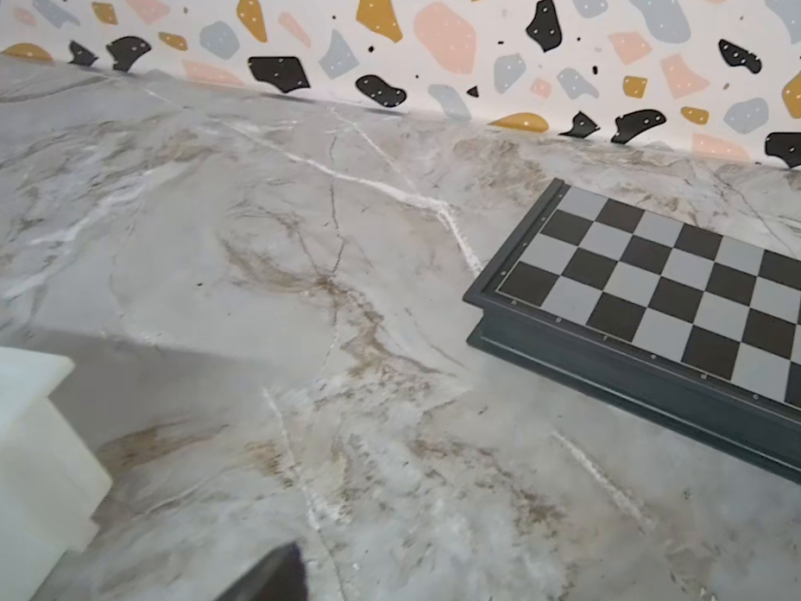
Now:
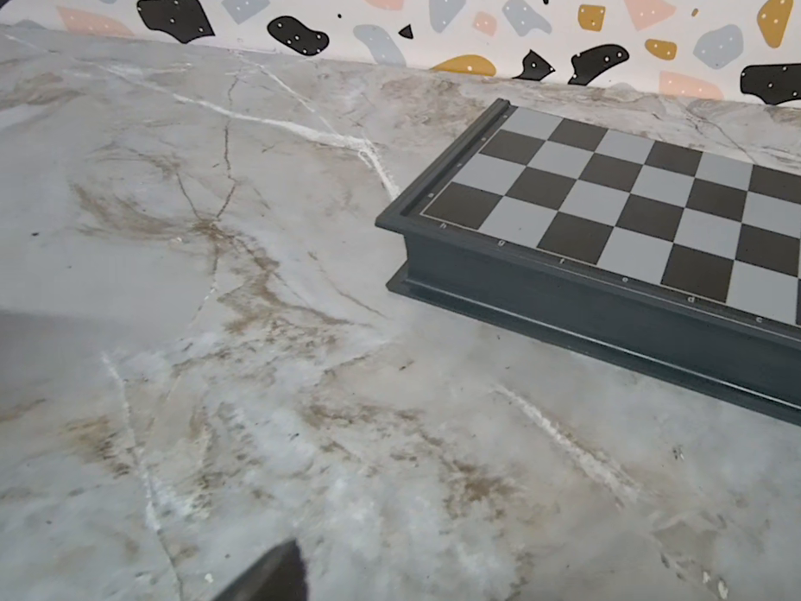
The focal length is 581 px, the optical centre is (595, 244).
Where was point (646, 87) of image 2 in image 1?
[680, 147]
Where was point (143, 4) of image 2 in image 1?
[253, 61]
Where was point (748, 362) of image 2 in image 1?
[746, 426]
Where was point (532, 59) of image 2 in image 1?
[580, 118]
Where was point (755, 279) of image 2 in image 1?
[756, 360]
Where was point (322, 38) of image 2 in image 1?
[400, 93]
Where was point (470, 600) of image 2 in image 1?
[534, 595]
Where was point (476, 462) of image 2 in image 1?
[536, 492]
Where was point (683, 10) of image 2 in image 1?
[715, 84]
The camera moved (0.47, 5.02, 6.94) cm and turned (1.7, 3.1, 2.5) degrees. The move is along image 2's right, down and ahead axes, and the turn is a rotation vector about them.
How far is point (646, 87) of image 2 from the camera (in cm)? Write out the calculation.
In image 1: (680, 147)
Lens distortion: small, but non-square pixels can throw off triangulation
Depth ≈ 49.0 cm
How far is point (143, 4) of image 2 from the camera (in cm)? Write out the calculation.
In image 1: (253, 61)
Lens distortion: small, but non-square pixels can throw off triangulation
Depth ≈ 47.2 cm
